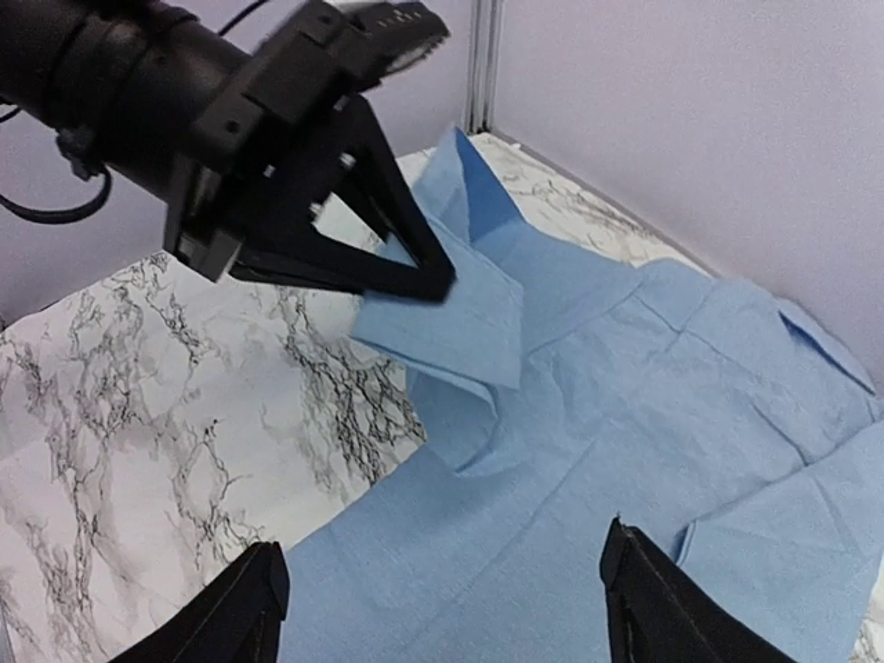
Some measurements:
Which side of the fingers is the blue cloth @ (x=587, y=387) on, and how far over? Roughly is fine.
0.12 m right
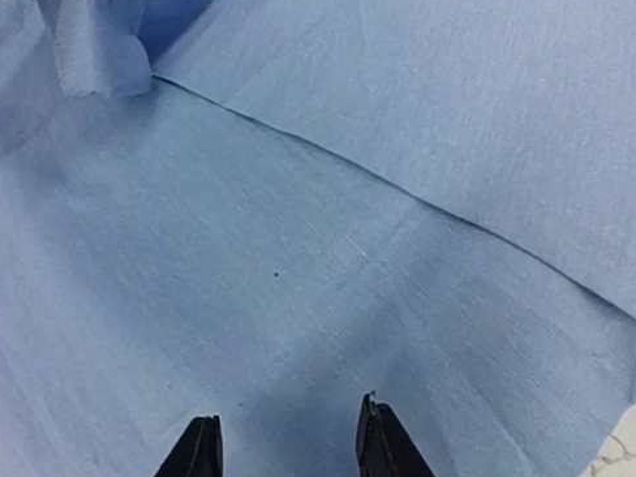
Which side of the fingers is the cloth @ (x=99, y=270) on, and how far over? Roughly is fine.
0.07 m left
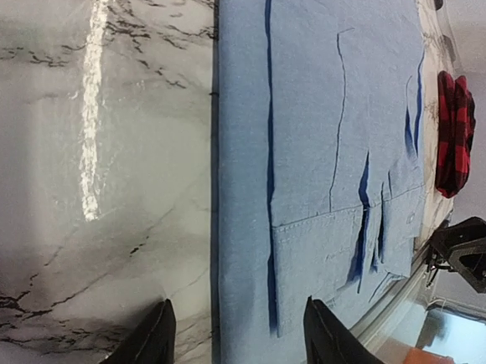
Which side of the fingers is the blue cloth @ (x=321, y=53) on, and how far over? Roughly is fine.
0.04 m right
